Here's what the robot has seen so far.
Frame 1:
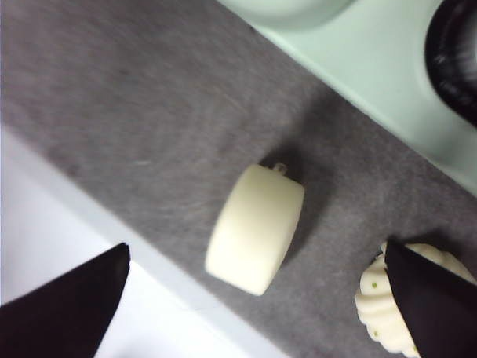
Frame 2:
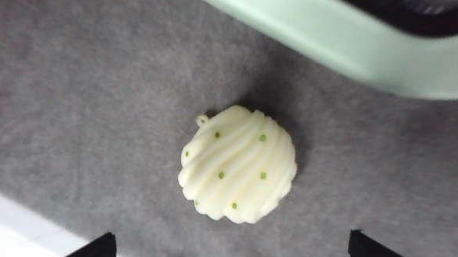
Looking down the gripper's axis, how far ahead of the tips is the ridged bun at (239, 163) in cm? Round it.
4 cm.

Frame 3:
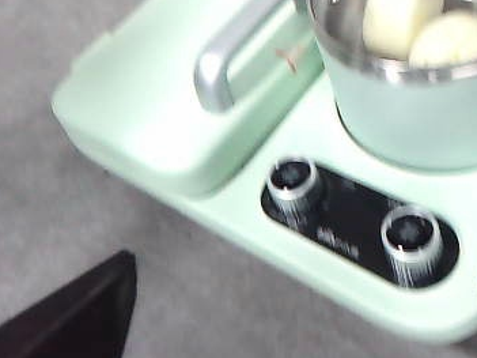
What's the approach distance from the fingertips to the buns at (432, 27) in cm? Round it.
27 cm.

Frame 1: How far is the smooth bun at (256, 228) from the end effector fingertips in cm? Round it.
4 cm.

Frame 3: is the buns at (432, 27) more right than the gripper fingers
Yep.

